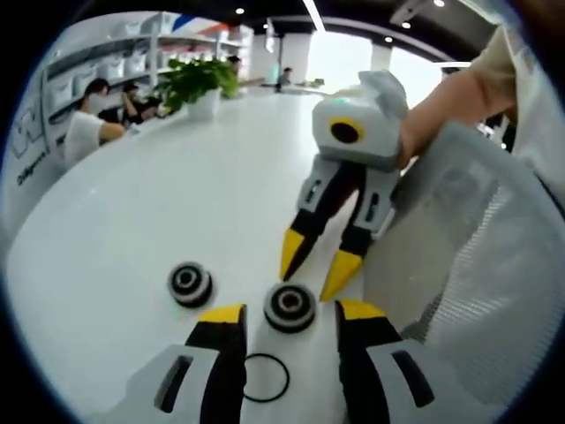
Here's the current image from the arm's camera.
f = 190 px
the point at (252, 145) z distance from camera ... 0.422 metres
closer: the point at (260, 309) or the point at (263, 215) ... the point at (260, 309)
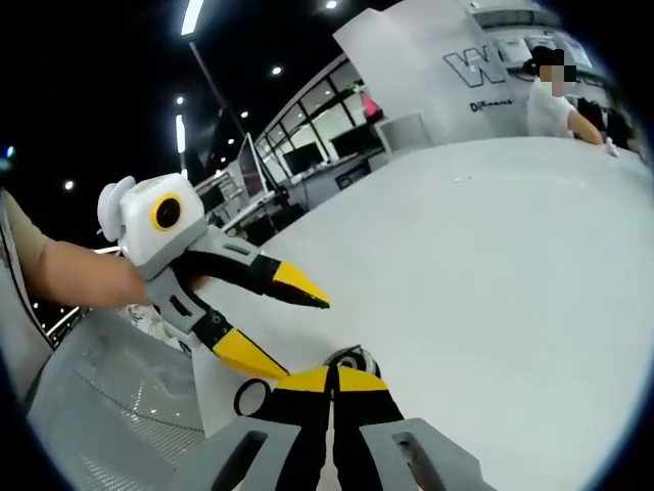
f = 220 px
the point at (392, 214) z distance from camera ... 0.381 metres
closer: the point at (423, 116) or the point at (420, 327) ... the point at (420, 327)
